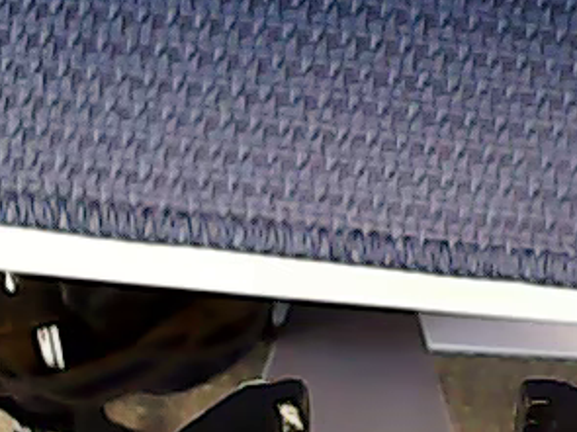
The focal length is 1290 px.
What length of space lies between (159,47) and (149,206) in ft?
0.116

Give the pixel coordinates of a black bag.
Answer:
(83, 337)

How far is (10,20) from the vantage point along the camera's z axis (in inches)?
11.21

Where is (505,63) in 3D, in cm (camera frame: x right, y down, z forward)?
(4.7, -3.3, 27.8)

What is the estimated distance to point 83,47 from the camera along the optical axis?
0.933 ft

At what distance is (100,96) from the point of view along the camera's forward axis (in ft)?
0.939

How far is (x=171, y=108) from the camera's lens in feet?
0.936

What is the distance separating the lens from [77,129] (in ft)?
0.945

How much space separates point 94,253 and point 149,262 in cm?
1.3

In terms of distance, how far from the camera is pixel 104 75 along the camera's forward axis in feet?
0.935

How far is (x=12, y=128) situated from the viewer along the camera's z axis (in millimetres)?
289

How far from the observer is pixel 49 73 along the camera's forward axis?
11.26 inches

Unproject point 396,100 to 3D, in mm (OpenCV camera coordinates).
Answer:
(24, -25, 281)

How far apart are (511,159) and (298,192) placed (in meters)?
0.048

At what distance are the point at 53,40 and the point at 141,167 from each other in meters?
0.034
